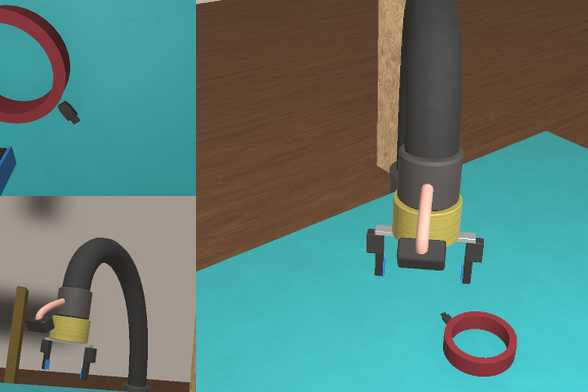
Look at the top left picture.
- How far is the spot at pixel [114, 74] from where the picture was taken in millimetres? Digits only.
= 198
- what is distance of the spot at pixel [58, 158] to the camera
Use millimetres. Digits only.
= 245
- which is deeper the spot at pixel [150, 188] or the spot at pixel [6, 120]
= spot at pixel [150, 188]
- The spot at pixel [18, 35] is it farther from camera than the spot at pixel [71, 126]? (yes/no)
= no
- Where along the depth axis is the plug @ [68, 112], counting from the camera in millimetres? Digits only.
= 210
